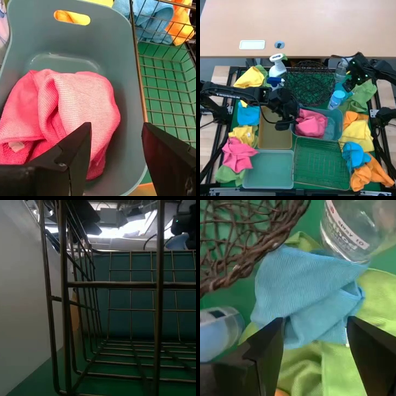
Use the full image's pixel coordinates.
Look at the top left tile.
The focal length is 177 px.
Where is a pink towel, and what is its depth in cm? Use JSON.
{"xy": [61, 120], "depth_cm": 19.8}
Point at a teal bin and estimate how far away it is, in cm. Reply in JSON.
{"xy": [124, 71], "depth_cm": 27.9}
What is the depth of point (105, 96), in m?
0.226
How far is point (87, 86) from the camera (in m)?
0.215
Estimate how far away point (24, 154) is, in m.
0.199
